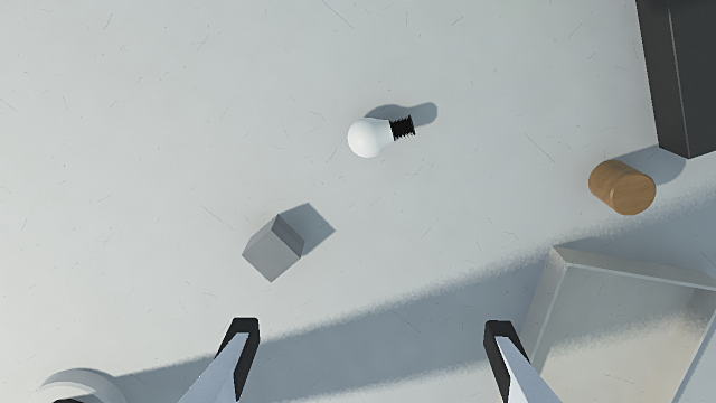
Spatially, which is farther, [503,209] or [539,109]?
[503,209]

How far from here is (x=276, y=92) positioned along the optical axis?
0.38 metres

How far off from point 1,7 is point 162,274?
0.792 feet

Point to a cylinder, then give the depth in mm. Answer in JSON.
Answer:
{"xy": [622, 187], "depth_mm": 361}

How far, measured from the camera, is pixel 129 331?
1.494 ft

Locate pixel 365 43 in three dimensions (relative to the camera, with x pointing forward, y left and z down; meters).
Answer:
(0.364, -0.006, -0.120)

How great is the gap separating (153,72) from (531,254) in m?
0.35

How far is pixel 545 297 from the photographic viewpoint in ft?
1.37

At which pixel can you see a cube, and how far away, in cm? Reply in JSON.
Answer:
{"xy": [274, 249], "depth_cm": 38.7}

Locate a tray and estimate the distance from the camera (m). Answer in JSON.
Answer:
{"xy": [615, 327], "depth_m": 0.446}

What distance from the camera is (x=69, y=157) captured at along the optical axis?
0.40 m

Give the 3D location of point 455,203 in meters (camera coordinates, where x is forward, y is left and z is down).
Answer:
(0.408, -0.083, 0.001)

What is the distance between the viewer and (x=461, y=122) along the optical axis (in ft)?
1.26

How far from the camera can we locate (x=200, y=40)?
36.4 centimetres

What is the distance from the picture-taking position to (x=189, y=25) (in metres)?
0.36

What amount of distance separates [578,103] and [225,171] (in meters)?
0.29

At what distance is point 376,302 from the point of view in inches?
17.42

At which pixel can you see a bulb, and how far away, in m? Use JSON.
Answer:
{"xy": [376, 134], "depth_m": 0.359}

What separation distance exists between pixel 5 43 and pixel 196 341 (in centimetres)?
29.5
